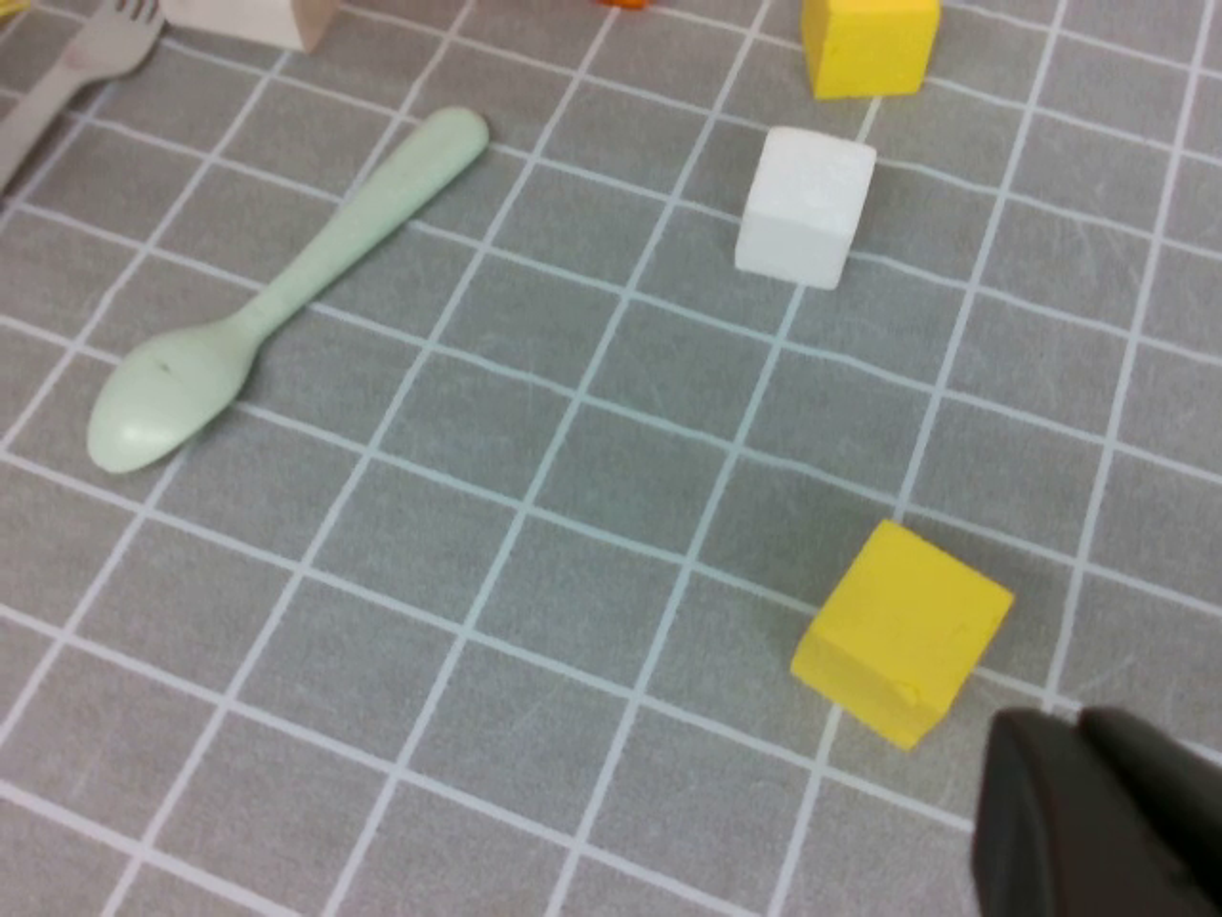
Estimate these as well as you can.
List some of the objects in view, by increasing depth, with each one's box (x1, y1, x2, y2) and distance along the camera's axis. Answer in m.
yellow block: [790, 522, 1014, 751], 0.263 m
green spoon: [88, 107, 489, 474], 0.316 m
white block: [735, 126, 876, 290], 0.329 m
yellow block: [802, 0, 939, 99], 0.365 m
gray fork: [0, 0, 164, 191], 0.395 m

